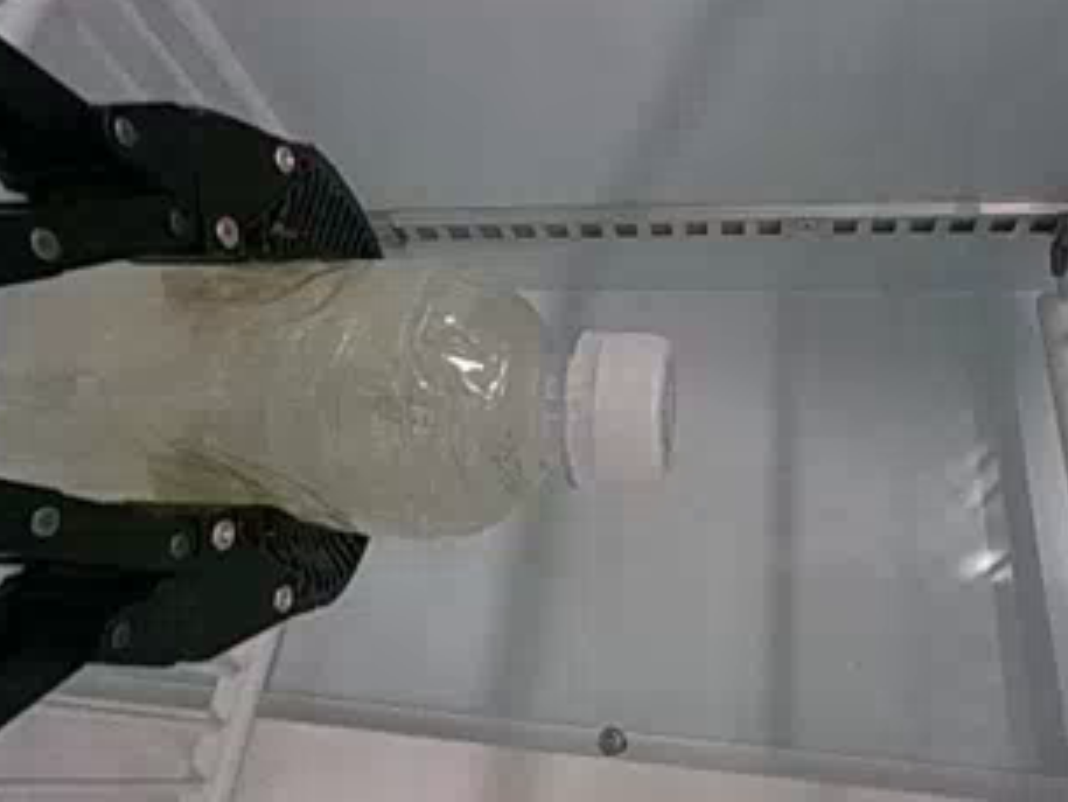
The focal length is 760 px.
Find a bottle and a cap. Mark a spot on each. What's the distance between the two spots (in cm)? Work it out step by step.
Bottle: pixel (355, 393), depth ≈ 13.7 cm
Cap: pixel (621, 386), depth ≈ 14.2 cm
Difference in the image plane ≈ 4.8 cm
Depth difference = 14.2 − 13.7 = 0.5 cm
Total distance = √(difference in the image plane² + depth difference²) = √(4.8² + 0.5²) = 4.8 cm
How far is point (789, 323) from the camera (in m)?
0.312
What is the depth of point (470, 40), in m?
0.236
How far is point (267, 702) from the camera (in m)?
0.270
